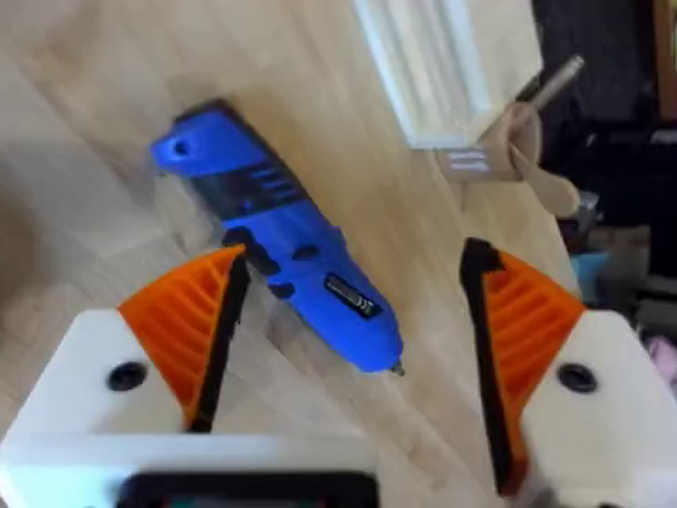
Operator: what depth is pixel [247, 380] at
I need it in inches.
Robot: Approximately 12.2 inches
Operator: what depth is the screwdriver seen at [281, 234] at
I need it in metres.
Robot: Approximately 0.266 metres
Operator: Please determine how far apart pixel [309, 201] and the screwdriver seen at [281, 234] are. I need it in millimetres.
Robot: Approximately 27 millimetres
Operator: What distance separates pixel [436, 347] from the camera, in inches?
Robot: Approximately 16.8 inches
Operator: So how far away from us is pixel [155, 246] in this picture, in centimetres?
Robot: Approximately 26.8 centimetres
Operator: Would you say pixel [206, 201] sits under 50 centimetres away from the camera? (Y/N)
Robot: Y
